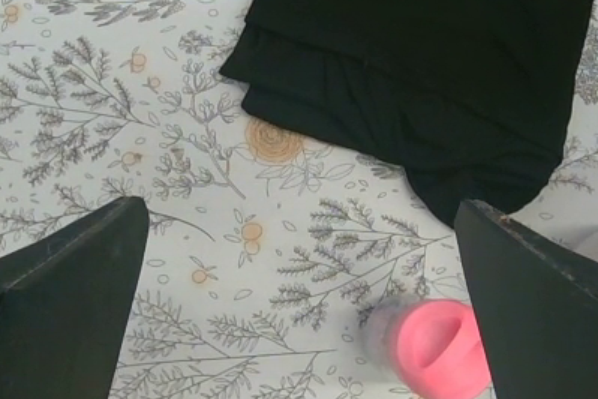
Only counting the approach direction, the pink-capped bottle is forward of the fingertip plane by 8 mm.
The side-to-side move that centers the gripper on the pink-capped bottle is 50 mm right.
